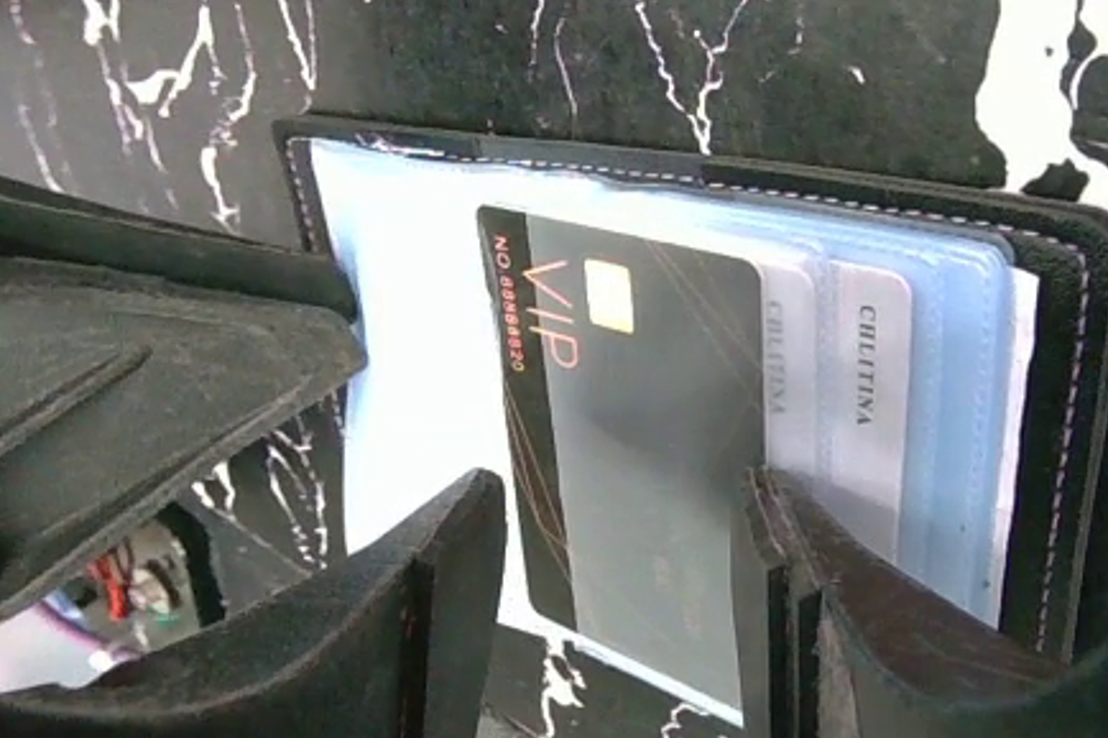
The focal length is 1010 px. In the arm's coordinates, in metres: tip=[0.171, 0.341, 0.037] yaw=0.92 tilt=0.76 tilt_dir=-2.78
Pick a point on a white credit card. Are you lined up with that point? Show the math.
White credit card: at (869, 333)
Where the gripper would land, going straight down: (687, 436)
Error right in the image ≈ 0.029 m
Error up in the image ≈ 0.027 m
Image right, in the arm's axes = (cos(yaw), sin(yaw)) = (cos(0.92), sin(0.92)) = (0.606, 0.796)
Image up, in the arm's axes = (-sin(yaw), cos(yaw)) = (-0.796, 0.606)
Move = error right × image right + error up × image up = 0.029 × (0.606, 0.796) + 0.027 × (-0.796, 0.606) = (-0.004, 0.039) m
Target = tip + move = (0.171, 0.341) + (-0.004, 0.039) = (0.167, 0.380) m
Distance to move = √((-0.004)² + 0.039²) = 0.039 m
Lined up (within 0.02 m)? 0.039 ≥ 0.02, so no
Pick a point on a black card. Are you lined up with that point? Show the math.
Black card: at (626, 333)
Where the gripper would land, going straight down: (687, 436)
Error right in the image ≈ -0.012 m
Error up in the image ≈ 0.015 m
Image right, in the arm's axes = (cos(yaw), sin(yaw)) = (cos(0.92), sin(0.92)) = (0.606, 0.796)
Image up, in the arm's axes = (-sin(yaw), cos(yaw)) = (-0.796, 0.606)
Move = error right × image right + error up × image up = -0.012 × (0.606, 0.796) + 0.015 × (-0.796, 0.606) = (-0.019, 0.000) m
Target = tip + move = (0.171, 0.341) + (-0.019, 0.000) = (0.152, 0.341) m
Distance to move = √((-0.019)² + 0.000²) = 0.019 m
Lined up (within 0.02 m)? 0.019 < 0.02, so yes
